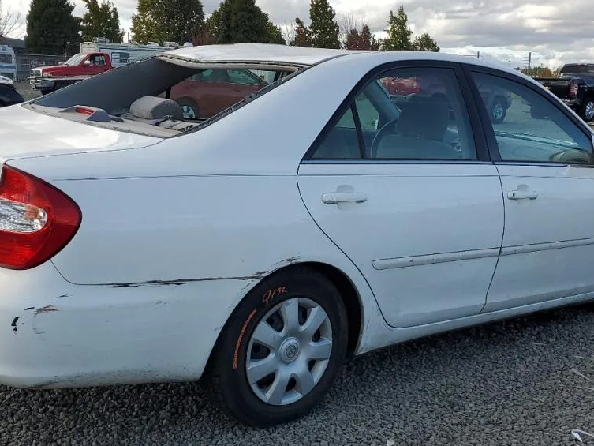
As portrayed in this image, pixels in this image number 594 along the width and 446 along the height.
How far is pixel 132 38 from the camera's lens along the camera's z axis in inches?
2611

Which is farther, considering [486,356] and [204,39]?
[204,39]

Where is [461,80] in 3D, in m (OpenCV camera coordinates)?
(0.79, -0.68, 3.89)

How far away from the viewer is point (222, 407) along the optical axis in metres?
3.06

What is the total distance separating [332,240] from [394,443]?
82cm

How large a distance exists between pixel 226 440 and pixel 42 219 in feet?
3.68

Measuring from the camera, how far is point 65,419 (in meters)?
3.21

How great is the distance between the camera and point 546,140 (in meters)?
4.20

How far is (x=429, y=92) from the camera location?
3.79 meters

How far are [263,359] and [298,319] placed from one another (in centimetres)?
21

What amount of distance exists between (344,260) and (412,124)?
0.83m

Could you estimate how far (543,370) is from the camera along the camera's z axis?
3901 millimetres

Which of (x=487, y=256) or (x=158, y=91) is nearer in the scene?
(x=487, y=256)

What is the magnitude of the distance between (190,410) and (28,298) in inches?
40.1

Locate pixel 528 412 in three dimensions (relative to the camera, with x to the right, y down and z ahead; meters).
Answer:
(0.98, 0.80, 3.42)

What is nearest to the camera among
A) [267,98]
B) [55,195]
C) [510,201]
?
[55,195]

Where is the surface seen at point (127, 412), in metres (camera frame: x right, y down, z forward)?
(-0.69, 0.77, 3.30)

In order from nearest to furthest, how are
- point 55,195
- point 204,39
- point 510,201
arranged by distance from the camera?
point 55,195, point 510,201, point 204,39

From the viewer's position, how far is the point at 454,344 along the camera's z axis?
424 centimetres

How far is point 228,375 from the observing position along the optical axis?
297cm

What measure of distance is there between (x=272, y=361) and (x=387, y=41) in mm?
51936

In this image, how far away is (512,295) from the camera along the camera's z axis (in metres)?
3.95
